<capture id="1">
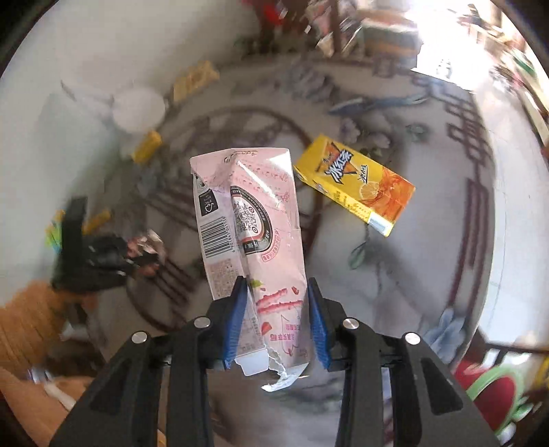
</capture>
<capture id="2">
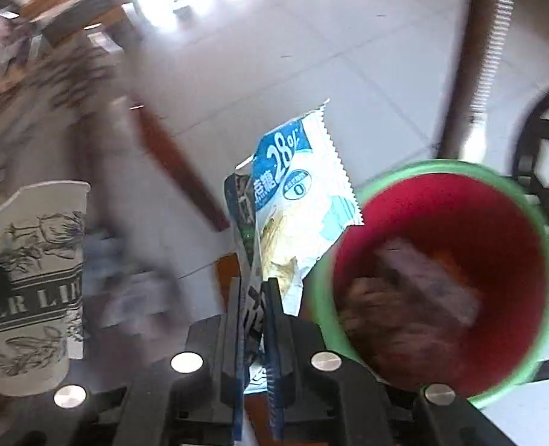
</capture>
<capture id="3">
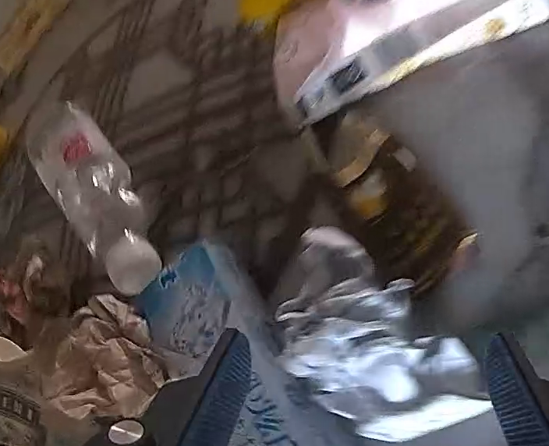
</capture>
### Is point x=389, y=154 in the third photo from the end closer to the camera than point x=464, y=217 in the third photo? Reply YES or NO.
NO

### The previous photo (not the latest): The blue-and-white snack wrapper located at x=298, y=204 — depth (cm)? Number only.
12

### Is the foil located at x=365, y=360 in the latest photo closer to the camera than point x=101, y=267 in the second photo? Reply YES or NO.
YES

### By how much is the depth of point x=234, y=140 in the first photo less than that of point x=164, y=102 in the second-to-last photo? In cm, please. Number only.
122

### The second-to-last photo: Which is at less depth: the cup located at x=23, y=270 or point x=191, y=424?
point x=191, y=424

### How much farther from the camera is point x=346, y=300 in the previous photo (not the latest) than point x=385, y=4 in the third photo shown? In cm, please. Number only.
20

